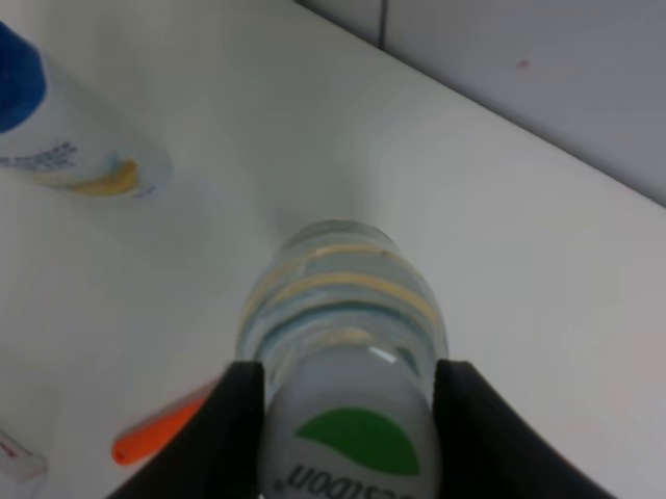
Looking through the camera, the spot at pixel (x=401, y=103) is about 14.1 inches away.
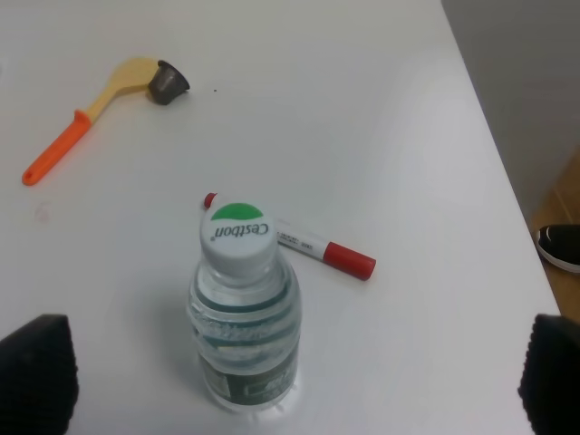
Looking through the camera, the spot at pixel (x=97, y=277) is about 16.2 inches away.
